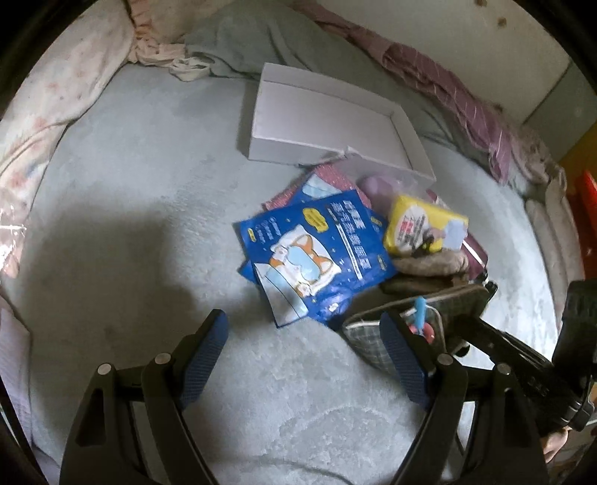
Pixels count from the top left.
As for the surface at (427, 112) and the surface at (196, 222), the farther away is the surface at (427, 112).
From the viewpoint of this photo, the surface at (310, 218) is 207 mm away.
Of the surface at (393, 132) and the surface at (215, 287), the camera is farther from the surface at (393, 132).
